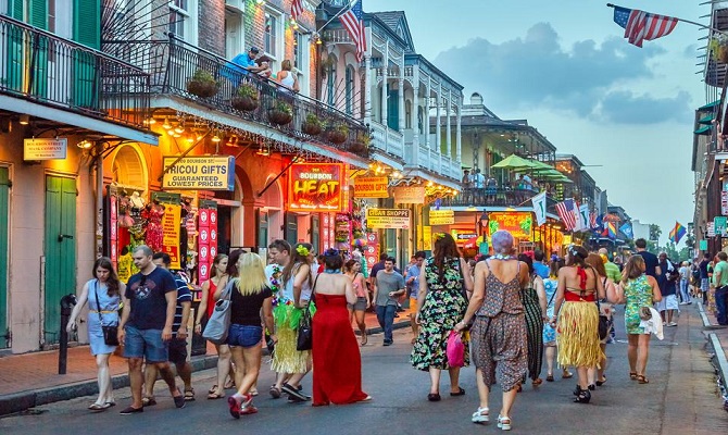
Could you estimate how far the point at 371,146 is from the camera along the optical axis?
29.6 meters

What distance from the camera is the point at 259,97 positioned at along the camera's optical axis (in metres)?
22.4

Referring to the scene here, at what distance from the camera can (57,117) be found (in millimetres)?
15664

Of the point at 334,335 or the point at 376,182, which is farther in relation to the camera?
the point at 376,182

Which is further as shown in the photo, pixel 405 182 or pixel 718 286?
pixel 405 182

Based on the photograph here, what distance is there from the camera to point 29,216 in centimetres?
1728

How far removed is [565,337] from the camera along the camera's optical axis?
12406mm

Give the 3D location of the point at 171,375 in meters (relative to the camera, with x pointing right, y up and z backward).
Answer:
(-1.99, -1.63, -11.73)

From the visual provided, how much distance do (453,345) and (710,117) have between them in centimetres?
3591

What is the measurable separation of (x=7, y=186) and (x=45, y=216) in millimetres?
1180

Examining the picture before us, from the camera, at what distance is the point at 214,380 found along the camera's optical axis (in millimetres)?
15031

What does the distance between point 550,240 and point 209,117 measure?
172ft

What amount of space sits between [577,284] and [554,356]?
4.04 meters

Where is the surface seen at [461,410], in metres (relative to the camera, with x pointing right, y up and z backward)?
(0.96, -1.91, -11.30)

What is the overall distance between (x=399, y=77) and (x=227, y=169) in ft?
50.9

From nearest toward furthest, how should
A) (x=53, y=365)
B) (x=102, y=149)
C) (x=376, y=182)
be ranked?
(x=53, y=365) → (x=102, y=149) → (x=376, y=182)

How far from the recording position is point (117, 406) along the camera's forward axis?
12.1 meters

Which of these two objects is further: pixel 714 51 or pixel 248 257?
pixel 714 51

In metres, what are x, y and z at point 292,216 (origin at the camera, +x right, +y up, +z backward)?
(-1.84, 0.01, -29.38)

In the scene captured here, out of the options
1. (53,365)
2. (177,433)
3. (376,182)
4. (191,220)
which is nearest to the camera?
(177,433)

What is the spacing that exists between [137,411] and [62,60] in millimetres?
7296

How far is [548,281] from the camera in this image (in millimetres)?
15344

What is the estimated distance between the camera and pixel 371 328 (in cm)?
2491
